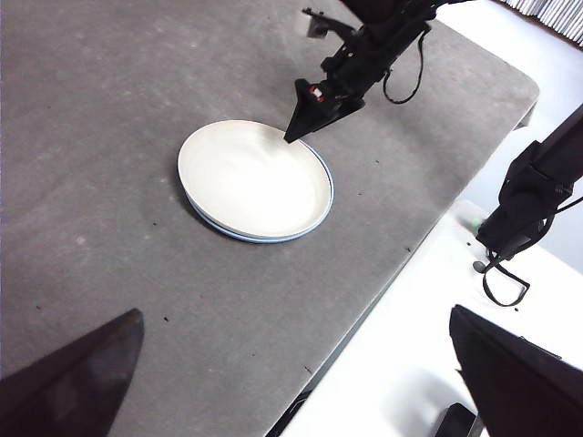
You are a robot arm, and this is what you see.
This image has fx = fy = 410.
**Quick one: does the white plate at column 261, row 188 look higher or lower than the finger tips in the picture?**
higher

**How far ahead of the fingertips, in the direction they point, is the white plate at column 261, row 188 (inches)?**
16.9 inches

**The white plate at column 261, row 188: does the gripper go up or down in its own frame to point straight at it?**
down

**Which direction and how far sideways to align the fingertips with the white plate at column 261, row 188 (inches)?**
2.0 inches left

